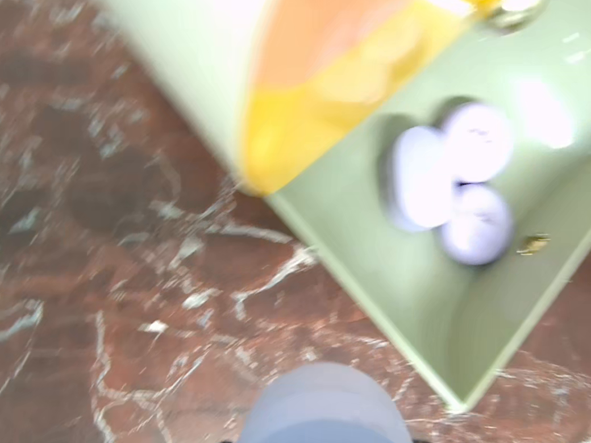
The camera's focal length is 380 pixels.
Measured from the camera, the surface at x=549, y=7 sits behind the surface at x=411, y=354 by 5.5cm.
The estimated depth of the surface at x=353, y=314 from the camera is 25.5cm.
Straight-line distance, the surface at x=549, y=7 to the surface at x=335, y=348: 23.5cm.
Along the camera's viewing axis, the surface at x=177, y=369 is 23.6cm out.
